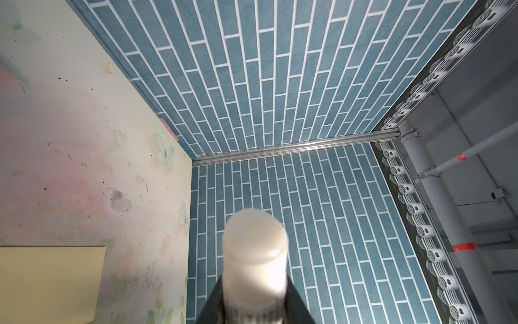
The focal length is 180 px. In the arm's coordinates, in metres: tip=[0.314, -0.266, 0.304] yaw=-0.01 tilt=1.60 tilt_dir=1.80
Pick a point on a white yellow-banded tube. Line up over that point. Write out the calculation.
White yellow-banded tube: pixel (254, 281)
Where the gripper would land: left of the image
Offset right in the image ≈ -0.017 m (measured parallel to the ground, though from here the point appears right of the landing spot)
Offset up in the image ≈ -0.020 m
Image right, in the arm's axes = (cos(yaw), sin(yaw)) = (cos(-0.01), sin(-0.01)) = (1.000, -0.010)
Image up, in the arm's axes = (-sin(yaw), cos(yaw)) = (0.010, 1.000)
Move = offset right × image right + offset up × image up = -0.017 × (1.000, -0.010) + (-0.020) × (0.010, 1.000) = (-0.017, -0.020) m
Target = tip + move = (0.314, -0.266) + (-0.017, -0.020) = (0.297, -0.286) m
Length of the move = √((-0.017)² + (-0.020)²) = 0.026 m
Lined up before moving (within 0.02 m)? 0.026 ≥ 0.02, so no
